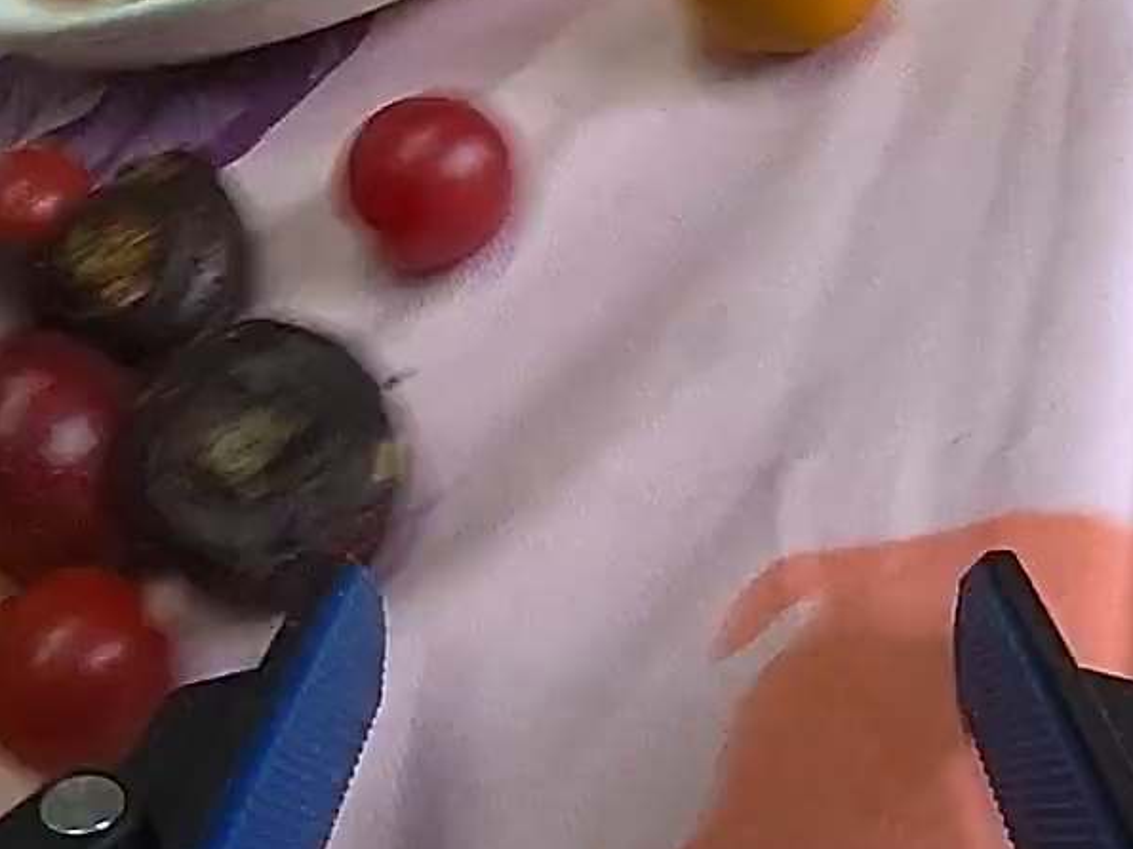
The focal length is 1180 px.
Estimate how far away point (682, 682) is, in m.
0.133
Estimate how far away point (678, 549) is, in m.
0.146
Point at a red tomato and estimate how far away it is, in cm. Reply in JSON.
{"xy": [431, 183], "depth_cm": 18.2}
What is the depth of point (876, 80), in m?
0.201
